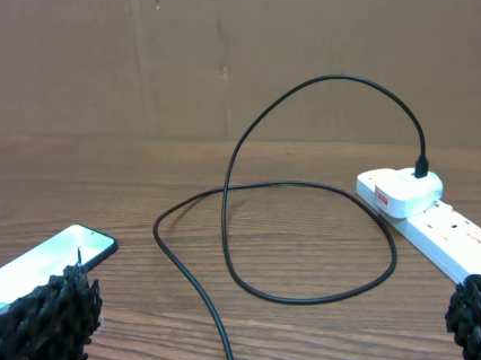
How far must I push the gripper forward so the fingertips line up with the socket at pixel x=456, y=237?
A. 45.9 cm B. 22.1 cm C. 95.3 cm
B
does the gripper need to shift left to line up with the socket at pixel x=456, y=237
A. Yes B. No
B
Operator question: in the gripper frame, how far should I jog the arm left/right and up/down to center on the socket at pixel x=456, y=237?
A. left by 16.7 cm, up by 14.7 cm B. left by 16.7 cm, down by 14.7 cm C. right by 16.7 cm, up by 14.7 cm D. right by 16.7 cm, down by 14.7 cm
D
